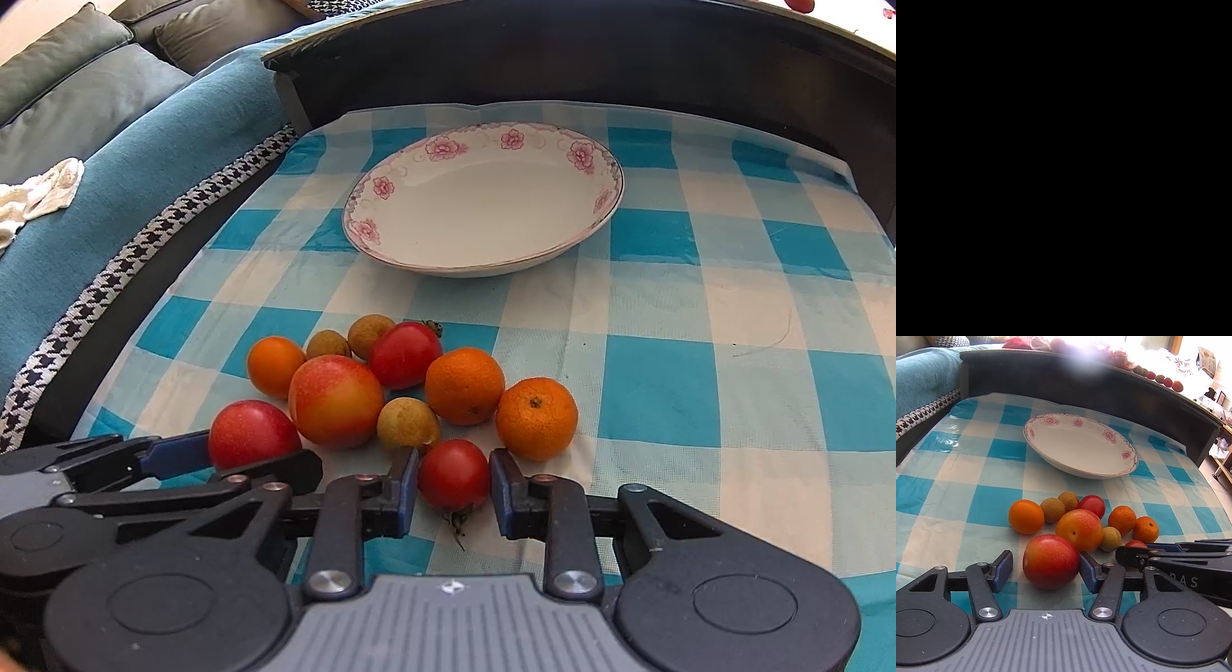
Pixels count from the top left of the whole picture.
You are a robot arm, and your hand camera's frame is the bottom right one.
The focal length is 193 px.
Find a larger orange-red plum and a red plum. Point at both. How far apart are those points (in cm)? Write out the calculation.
Larger orange-red plum: pixel (1080, 530), depth ≈ 16.2 cm
Red plum: pixel (1050, 561), depth ≈ 13.6 cm
Offset in the image plane ≈ 3.2 cm
Depth offset = 16.2 - 13.6 = 2.6 cm
Straight-line distance = √(offset in the image plane² + depth offset²) = √(3.2² + 2.6²) = 4.1 cm
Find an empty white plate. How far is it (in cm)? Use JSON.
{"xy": [1081, 450], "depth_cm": 30.3}
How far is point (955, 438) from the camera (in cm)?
27.5
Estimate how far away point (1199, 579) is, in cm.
7.4
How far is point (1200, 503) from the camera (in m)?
0.275
